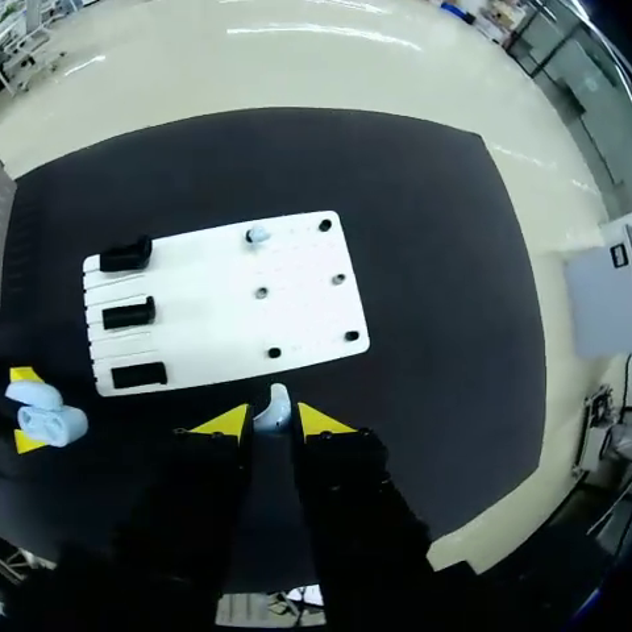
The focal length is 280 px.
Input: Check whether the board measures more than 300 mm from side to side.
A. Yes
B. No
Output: B
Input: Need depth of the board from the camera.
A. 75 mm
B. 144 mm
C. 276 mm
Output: C
